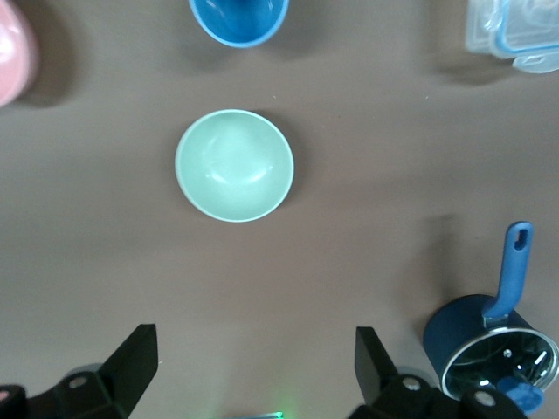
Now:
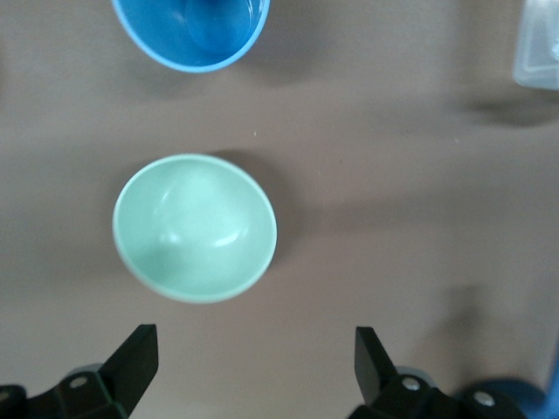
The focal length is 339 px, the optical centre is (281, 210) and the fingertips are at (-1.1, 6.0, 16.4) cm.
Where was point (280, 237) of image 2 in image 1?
[295, 174]
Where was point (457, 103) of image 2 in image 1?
[424, 68]
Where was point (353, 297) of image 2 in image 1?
[352, 226]
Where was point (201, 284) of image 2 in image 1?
[236, 210]
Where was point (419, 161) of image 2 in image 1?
[399, 114]
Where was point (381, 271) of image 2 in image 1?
[373, 204]
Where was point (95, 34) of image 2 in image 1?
[158, 26]
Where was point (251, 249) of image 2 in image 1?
[275, 182]
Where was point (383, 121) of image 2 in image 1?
[370, 84]
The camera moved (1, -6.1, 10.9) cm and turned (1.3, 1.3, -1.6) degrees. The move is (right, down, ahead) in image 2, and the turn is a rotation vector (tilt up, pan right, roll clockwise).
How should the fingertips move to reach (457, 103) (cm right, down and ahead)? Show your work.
Match in image 1: (424, 68)
Lens distortion: small
Without the rotation = (424, 68) rotated by (-1.3, -1.3, 1.6) degrees = (418, 82)
Disparity in x = 418 - 457 = -39 px
Pixels from centre = 418 - 281 = 137 px
Depth = (focal length · move right - pixels from centre · move ahead) / disparity = (339 · 1 - 137 · 10.9) / (-39) = (339 - 1493.3) / (-39) = -1154.3 / (-39) = 29.6 cm
Right of the camera ≈ 15.5 cm
Down from the camera ≈ -9.5 cm
From the fingertips = (right, down, depth) - fingertips = (15.5, -9.5, 29.6) - (-1.1, 6.0, 16.4) = (16.6, -15.5, 13.2) cm
If I closed now, would that point be between the fingertips? no
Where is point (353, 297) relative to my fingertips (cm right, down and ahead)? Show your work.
Match in image 1: (352, 226)
Lens distortion: small
Without the rotation = (352, 226) rotated by (-1.3, -1.3, 1.6) degrees = (344, 235)
Disparity in y = 235 - 297 = -62 px
Pixels from centre = 235 - 210 = 25 px
Depth = (focal length · move down - pixels from centre · move ahead) / disparity = (339 · (-6.1) - 25 · 10.9) / (-62) = (-2067.9 - 272.5) / (-62) = -2340.4 / (-62) = 37.7 cm
Right of the camera = (x - centre x) · depth / focal length = (353 - 281) · 37.7 / 339 = 8.0 cm
Down from the camera = (y - centre y) · depth / focal length = (297 - 210) · 37.7 / 339 = 9.7 cm
From the fingertips = (right, down, depth) - fingertips = (8.0, 9.7, 37.7) - (-1.1, 6.0, 16.4) = (9.1, 3.7, 21.3) cm
If I closed now, would that point be between the fingertips? no
